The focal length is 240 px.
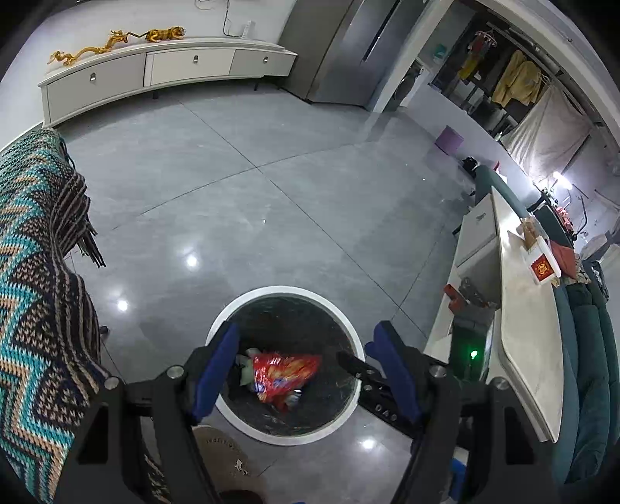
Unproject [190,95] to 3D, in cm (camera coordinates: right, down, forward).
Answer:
(-76.8, -109.3, 114.0)

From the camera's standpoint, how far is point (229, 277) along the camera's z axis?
2.106ft

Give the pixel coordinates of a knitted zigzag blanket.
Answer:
[35, 294]

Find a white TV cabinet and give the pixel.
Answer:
[166, 69]

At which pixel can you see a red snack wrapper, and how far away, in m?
[285, 374], 0.422 m

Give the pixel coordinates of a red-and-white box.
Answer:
(539, 265)

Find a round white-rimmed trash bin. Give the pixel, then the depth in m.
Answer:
(350,334), 0.376 m

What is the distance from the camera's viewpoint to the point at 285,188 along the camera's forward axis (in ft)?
3.05

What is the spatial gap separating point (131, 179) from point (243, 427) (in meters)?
0.89

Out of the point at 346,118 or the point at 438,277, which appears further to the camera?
the point at 346,118

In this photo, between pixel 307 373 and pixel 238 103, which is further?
pixel 238 103

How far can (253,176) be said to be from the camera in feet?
2.96

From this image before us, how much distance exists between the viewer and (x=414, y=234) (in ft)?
3.64

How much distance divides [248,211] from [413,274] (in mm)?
705

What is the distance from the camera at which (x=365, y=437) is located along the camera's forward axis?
1.681 feet

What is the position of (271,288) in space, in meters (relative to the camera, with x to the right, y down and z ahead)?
(-0.056, 0.043, 0.369)

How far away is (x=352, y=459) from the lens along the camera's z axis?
18.26 inches

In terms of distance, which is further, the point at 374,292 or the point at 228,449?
the point at 374,292

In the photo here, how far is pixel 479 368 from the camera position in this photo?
120 mm

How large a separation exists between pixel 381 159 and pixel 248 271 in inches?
50.16

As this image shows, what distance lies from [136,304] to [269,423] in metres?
0.46

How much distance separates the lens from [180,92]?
1135 mm
